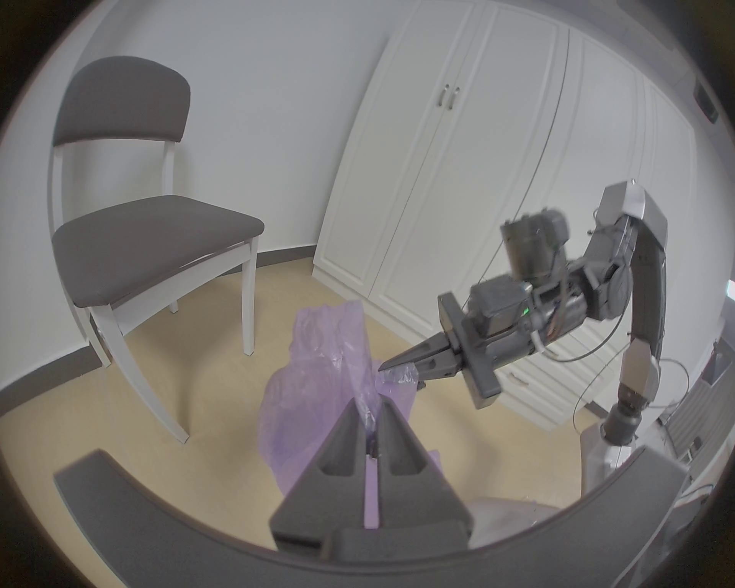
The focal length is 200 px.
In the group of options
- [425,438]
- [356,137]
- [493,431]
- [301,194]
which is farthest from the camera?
[301,194]

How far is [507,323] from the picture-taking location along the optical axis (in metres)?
0.140

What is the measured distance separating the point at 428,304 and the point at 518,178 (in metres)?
0.608

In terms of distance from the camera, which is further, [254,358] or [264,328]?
[264,328]

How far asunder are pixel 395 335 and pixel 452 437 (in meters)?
0.525

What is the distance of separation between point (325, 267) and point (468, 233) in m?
0.731

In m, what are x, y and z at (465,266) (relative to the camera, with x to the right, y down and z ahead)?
(0.383, -0.108, 0.717)

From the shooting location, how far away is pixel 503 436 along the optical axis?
1.950 ft

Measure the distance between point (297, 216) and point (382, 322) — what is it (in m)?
0.784

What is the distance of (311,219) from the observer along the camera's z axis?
3.919ft

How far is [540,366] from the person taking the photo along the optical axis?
62.1 cm

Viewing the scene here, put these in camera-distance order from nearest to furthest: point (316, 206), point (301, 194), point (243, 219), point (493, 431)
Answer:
point (243, 219) → point (493, 431) → point (301, 194) → point (316, 206)

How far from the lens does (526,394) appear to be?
2.218ft

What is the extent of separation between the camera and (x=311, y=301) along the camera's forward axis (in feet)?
3.159

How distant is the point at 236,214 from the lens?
0.383 m

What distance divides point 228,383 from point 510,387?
108.5cm

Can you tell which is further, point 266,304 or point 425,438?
point 266,304

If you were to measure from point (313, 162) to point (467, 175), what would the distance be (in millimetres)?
801

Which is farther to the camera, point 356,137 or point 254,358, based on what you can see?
point 356,137

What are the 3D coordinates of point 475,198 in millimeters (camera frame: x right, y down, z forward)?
(400, -353, 626)

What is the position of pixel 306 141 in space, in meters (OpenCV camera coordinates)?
(-0.307, -0.781, 0.834)

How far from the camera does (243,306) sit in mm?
494

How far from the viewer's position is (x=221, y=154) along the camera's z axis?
56.0 centimetres
